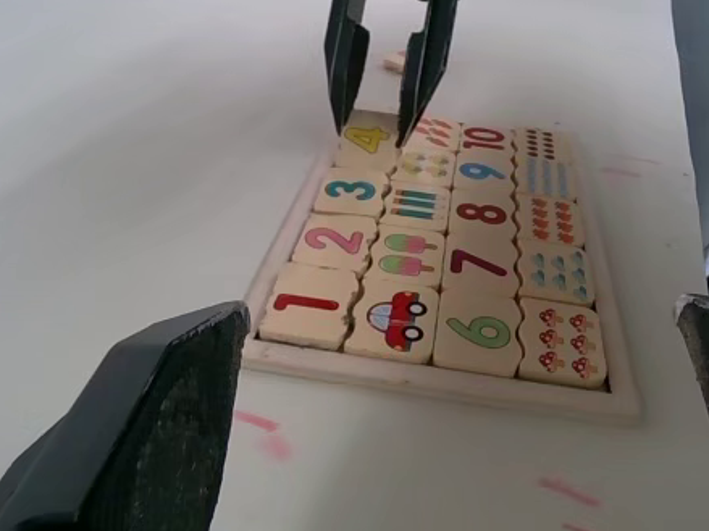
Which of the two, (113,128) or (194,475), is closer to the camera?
(194,475)

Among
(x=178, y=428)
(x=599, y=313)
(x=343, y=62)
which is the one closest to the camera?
(x=178, y=428)

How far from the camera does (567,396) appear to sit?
7.50 inches

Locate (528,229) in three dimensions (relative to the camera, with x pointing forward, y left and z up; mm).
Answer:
(259, -72, 15)

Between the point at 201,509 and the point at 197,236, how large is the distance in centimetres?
17.8

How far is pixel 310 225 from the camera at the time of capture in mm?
257

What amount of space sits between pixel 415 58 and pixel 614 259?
0.430 feet

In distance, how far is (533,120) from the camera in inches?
14.12

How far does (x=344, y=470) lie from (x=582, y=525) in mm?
63

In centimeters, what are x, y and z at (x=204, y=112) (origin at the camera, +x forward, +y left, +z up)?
(33.6, 7.8, 8.0)

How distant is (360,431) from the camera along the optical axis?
0.181 meters

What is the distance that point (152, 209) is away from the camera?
26.4cm

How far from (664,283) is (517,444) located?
110mm

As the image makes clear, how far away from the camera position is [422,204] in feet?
0.891

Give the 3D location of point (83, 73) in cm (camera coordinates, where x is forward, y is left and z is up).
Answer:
(36.8, 15.3, 10.9)

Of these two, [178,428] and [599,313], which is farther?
[599,313]

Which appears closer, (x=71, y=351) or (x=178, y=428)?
(x=178, y=428)

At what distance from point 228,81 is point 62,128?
0.317 feet

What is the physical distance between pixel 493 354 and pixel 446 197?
95 millimetres

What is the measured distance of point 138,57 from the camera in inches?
15.40

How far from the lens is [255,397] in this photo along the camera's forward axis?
189mm

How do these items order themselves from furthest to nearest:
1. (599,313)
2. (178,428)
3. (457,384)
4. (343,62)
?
(343,62)
(599,313)
(457,384)
(178,428)

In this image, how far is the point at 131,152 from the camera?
300 millimetres
